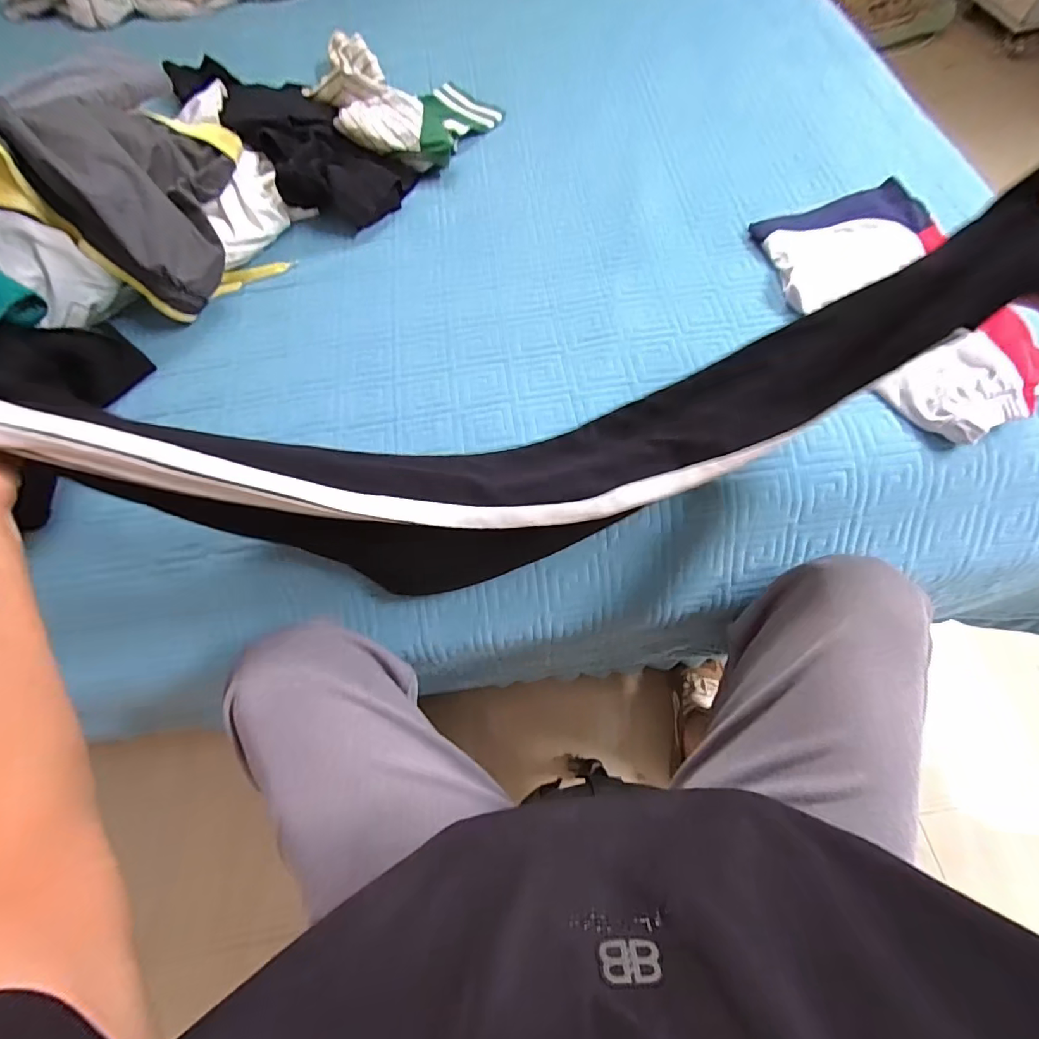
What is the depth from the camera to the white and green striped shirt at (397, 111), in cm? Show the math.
Opposite edges: (330, 37), (497, 127)
Physical span across the line of sight ≈ 29.3 cm
Apparent span = √((497 - 330)² + (127 - 37)²) = 190 px
Focal length ≈ 500 px
Distance = focal length × physical span / apparent span = 500 × 29.3 / 190 = 77.1 cm
